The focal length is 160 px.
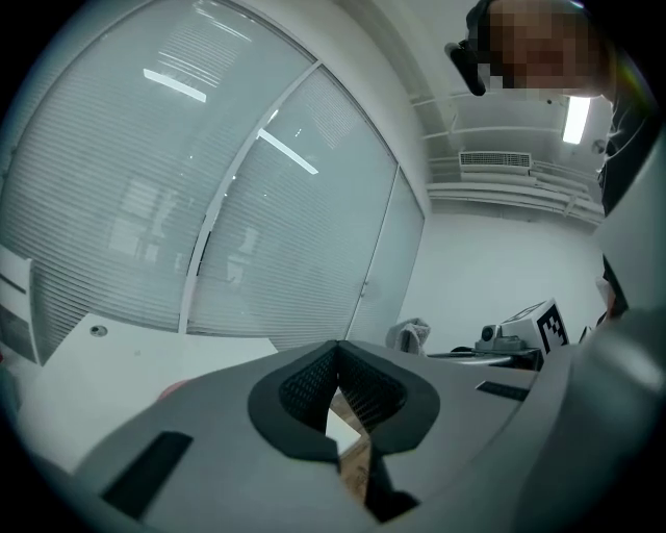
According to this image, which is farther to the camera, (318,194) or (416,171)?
(416,171)

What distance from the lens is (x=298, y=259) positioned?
79.4cm

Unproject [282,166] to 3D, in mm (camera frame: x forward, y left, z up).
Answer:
(634, 238, 462)

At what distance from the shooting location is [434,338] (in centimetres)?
162.7

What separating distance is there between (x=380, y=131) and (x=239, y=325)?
1652 mm

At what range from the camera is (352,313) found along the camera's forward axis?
121.4cm

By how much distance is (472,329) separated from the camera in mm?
1406

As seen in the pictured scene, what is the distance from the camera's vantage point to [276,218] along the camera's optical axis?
673 millimetres

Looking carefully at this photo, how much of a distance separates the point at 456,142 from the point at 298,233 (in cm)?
254.3

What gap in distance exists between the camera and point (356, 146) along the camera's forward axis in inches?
36.08

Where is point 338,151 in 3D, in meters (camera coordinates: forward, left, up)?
(0.829, -0.028, 0.695)

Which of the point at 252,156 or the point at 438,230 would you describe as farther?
the point at 438,230

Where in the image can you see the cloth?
(409, 334)

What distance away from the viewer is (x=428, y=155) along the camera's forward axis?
6.061ft

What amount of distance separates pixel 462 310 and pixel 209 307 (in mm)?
2312

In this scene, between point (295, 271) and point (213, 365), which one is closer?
point (213, 365)

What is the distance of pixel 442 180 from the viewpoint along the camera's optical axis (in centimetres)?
199.7

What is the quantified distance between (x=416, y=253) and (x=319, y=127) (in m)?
1.880
